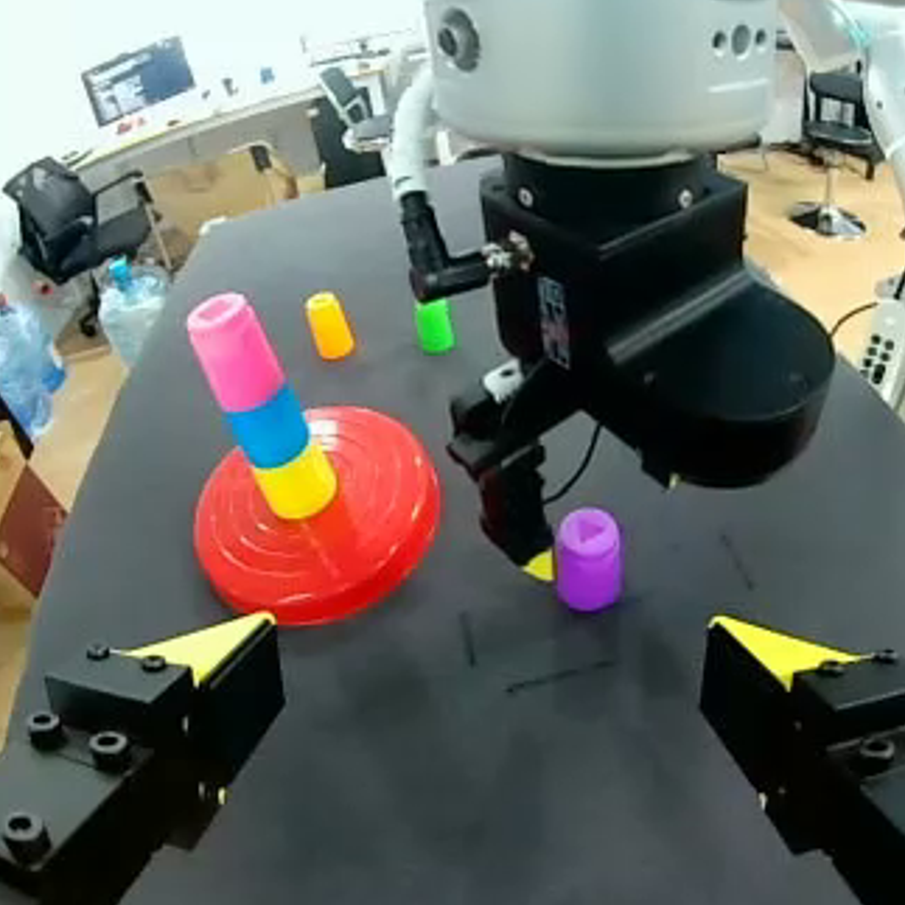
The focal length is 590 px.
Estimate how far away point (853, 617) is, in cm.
28.0
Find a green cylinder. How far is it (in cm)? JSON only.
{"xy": [435, 323], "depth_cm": 50.6}
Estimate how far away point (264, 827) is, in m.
0.228
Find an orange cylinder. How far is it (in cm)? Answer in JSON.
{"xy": [332, 323], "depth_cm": 52.2}
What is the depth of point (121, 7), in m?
1.788
